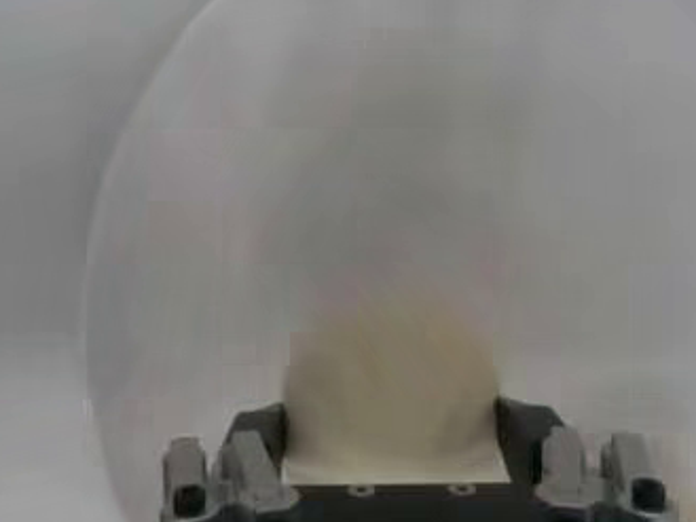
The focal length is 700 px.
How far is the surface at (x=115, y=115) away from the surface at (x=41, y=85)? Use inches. ~1.0 in
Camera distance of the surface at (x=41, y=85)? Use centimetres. 23.9 cm.
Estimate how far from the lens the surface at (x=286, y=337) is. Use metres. Around 0.256 m.
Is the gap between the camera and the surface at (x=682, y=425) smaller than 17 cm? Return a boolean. false
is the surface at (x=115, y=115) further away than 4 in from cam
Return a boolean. true
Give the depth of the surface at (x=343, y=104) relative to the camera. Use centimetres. 25.0 cm from the camera.
